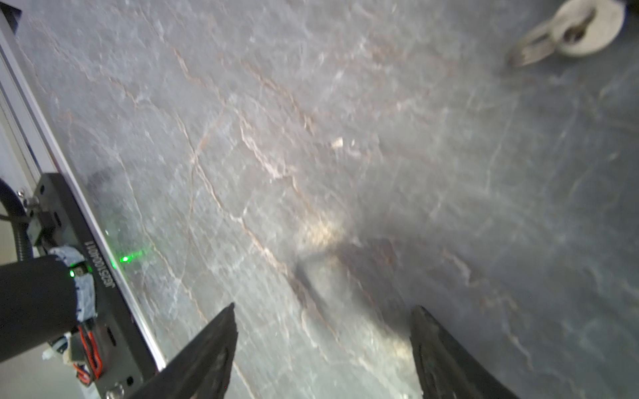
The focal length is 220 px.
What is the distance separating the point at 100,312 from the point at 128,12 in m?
0.21

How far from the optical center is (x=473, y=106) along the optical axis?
85mm

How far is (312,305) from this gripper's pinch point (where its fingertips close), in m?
0.02

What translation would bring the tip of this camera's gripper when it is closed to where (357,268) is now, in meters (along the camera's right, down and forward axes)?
(0.017, -0.017, 0.012)

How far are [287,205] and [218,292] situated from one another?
7.4 centimetres

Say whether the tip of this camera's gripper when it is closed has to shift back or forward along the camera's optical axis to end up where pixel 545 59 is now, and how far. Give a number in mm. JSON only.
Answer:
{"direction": "back", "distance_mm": 18}

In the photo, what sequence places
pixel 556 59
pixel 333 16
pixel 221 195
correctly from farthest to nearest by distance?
pixel 221 195
pixel 333 16
pixel 556 59

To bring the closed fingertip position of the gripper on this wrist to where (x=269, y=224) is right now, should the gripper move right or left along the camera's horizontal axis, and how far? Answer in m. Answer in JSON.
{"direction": "left", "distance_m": 0.028}

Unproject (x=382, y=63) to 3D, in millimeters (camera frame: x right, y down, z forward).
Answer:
(26, -52, 96)

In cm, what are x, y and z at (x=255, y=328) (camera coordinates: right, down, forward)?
(-4.0, 7.5, 13.2)

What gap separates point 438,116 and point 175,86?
156 millimetres

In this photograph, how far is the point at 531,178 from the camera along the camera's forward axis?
0.262ft

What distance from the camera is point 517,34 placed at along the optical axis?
0.258 ft

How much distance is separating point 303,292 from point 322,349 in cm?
2.9

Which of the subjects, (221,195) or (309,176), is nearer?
(309,176)

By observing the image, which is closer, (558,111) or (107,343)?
(558,111)

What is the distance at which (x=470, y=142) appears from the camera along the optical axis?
0.283ft

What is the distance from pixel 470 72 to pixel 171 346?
23.6cm

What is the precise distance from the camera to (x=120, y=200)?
17.8cm

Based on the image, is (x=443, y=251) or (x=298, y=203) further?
(x=298, y=203)

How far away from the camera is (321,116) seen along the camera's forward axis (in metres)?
0.11

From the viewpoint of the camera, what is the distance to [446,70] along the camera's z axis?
88 mm

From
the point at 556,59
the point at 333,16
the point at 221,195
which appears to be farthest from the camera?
the point at 221,195

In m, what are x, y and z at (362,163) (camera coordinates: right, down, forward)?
(0.018, -0.012, 0.102)

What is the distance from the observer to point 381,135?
9.8 centimetres

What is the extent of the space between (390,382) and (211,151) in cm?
14.9

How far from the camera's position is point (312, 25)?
0.11 m
